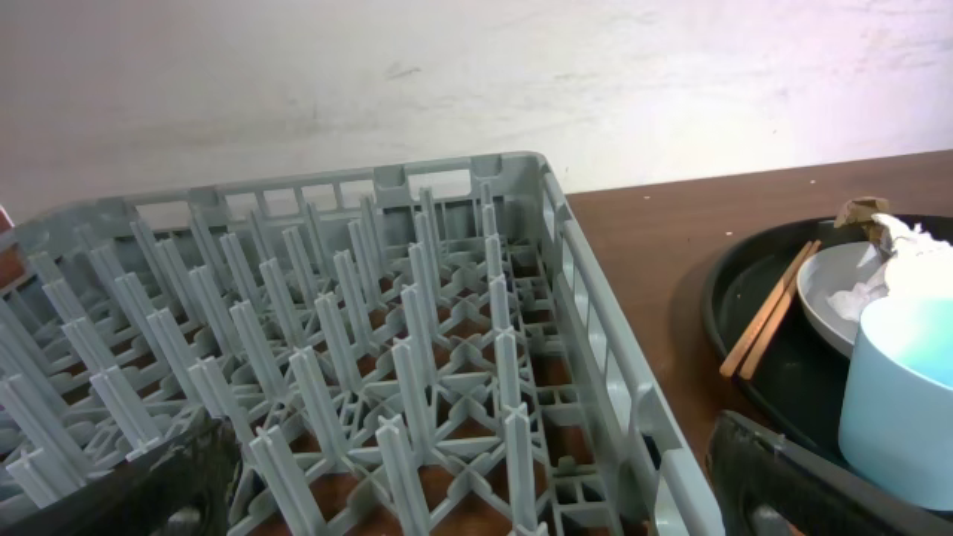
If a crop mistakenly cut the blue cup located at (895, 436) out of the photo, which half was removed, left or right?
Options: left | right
right

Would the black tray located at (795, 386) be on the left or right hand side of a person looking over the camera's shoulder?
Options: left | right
right

